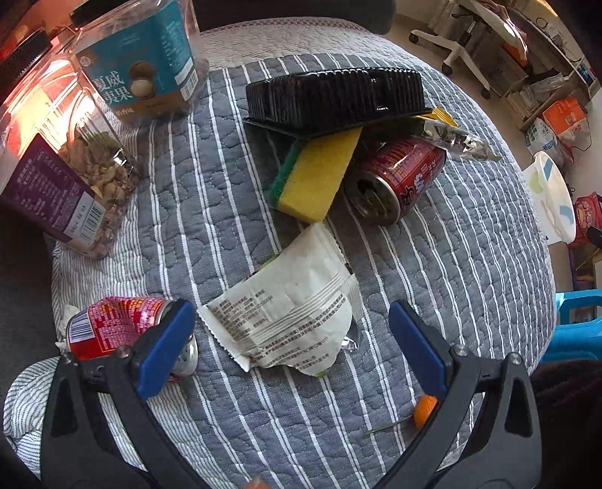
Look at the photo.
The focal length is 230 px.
<question>Checking: how far is the crumpled white wrapper @ <290, 305> from my camera right now? Reply in plain English.</question>
<answer>The distance between the lens and the crumpled white wrapper @ <290, 305> is 13.0 centimeters.</answer>
<question>Given 31 centimeters, is the silvery wrapper @ <459, 141> nearer the camera than that? Return a boolean.</question>
<answer>True</answer>
<question>Compute the depth of the black ribbed plastic tray @ <335, 94> in camera coordinates. Reply in plain English.</question>
<answer>The camera's distance to the black ribbed plastic tray @ <335, 94> comes out to 10.4 centimeters.</answer>
<question>What's the distance between the crumpled white wrapper @ <290, 305> and point <419, 224>? Reply in plain English.</question>
<answer>The crumpled white wrapper @ <290, 305> and point <419, 224> sit about 13.6 centimeters from each other.</answer>
<question>Is it the case that the yellow sponge @ <320, 173> lies farther from the camera than the blue-and-white striped quilt @ <433, 271>? Return a boolean.</question>
<answer>False</answer>
<question>How far does point <347, 138> lie from the point of view of this shot? Reply in plain English.</question>
<answer>From the lens, point <347, 138> is about 11.9 centimeters away.</answer>
<question>point <377, 312> further from lens than the dented pink-and-red can @ <113, 327>
Return a boolean.</question>
<answer>True</answer>
<question>How far away does point <351, 427> sit from the point where this was shot? Reply in plain English.</question>
<answer>The camera sees point <351, 427> at a depth of 13.1 centimeters.</answer>
